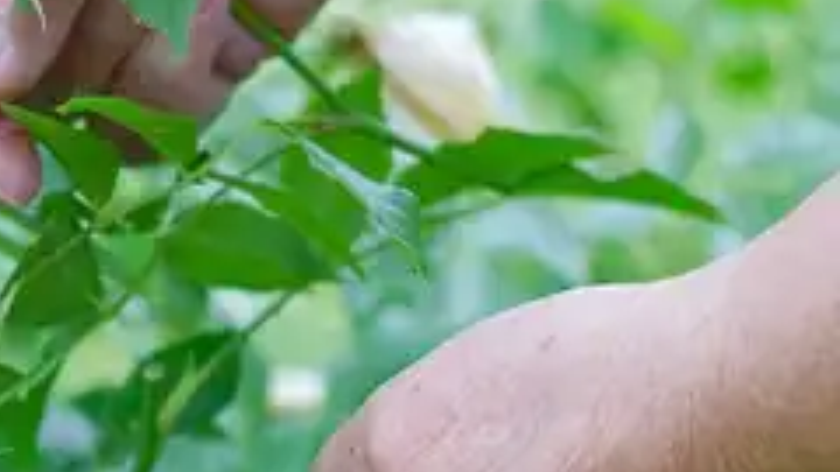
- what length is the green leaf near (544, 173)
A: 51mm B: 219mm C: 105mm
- A: 51mm
